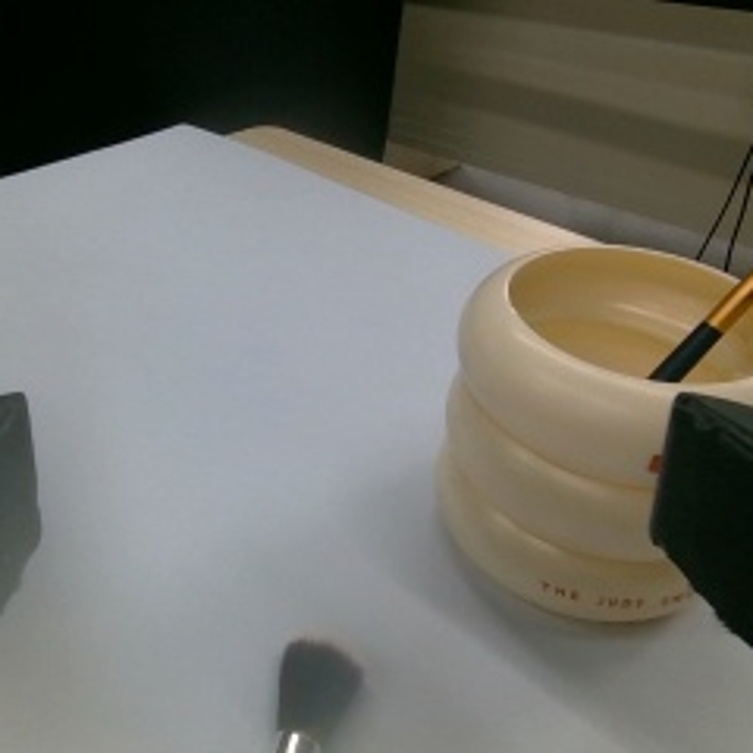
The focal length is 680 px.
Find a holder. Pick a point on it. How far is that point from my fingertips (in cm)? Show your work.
Where the fingertips would meet: pixel (338, 414), depth: about 11.2 cm
Holder: pixel (629, 425), depth: about 18.1 cm
Ahead = object depth - fingertip depth = 18.1 - 11.2 = 6.9 cm
Right of the fingertips: about 8.3 cm
Down from the fingertips: about 0.7 cm
Distance = sqrt(ahead^2 + right^2 + down^2) = sqrt(6.9^2 + 8.3^2 + 0.7^2) = 10.8 cm
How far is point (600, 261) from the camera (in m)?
0.240
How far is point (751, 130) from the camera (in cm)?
124.6
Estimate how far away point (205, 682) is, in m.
0.220
